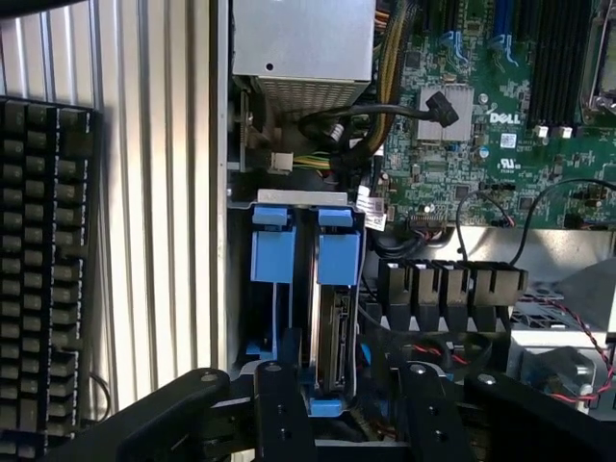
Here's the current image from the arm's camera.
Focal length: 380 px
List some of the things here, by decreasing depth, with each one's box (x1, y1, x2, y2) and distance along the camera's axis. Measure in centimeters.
- black cable connector: [563, 213, 585, 230], 33.2 cm
- green motherboard: [380, 0, 616, 229], 32.6 cm
- silver heatsink: [417, 85, 475, 141], 30.5 cm
- black RAM slot: [528, 0, 591, 128], 30.4 cm
- black keyboard: [0, 98, 101, 460], 30.0 cm
- black RAM slot: [414, 0, 433, 35], 29.9 cm
- black cable connector: [426, 91, 459, 128], 25.2 cm

